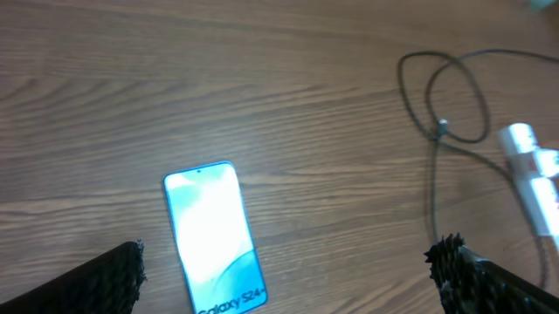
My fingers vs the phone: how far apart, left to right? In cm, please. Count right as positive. -6.3
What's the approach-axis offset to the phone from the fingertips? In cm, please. 14.8
